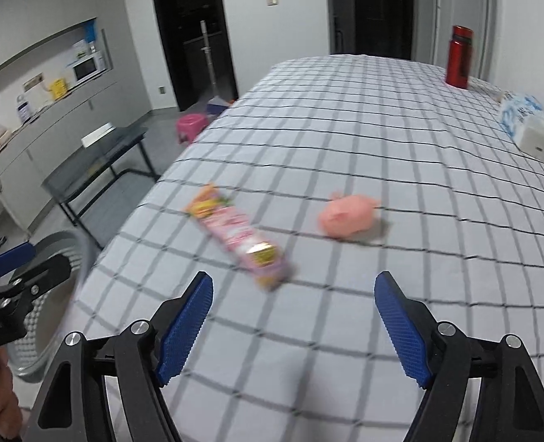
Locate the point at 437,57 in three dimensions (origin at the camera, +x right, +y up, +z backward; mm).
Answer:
(1379, 1408, -1491)

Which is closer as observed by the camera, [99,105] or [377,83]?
[377,83]

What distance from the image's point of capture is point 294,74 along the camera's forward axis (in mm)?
583

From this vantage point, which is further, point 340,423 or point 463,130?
point 463,130

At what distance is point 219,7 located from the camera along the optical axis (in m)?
1.634

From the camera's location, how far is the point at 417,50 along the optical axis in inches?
86.58

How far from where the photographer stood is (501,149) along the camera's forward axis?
27.4 centimetres

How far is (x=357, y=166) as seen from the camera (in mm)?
276

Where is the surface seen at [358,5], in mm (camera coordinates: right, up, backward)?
(1009, 2709, -2194)

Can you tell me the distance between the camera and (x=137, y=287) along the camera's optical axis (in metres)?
0.201

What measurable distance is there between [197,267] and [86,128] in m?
2.677

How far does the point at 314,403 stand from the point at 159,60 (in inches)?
121.77

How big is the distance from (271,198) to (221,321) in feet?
0.435

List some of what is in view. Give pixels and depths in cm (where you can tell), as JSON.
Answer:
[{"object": "tissue pack", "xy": [528, 120]}, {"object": "small pink pig toy", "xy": [348, 216], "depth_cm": 19.0}, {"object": "grey perforated bin", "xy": [50, 248]}, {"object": "checked tablecloth", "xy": [375, 140], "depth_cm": 31.0}, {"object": "long pink snack wrapper", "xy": [241, 236], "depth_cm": 20.1}, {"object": "red bottle", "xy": [460, 58], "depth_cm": 42.9}]

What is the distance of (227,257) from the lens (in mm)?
213

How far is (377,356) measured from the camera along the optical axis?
13.8 centimetres

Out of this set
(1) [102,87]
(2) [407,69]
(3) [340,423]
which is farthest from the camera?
(1) [102,87]

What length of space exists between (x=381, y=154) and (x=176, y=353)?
0.986 feet
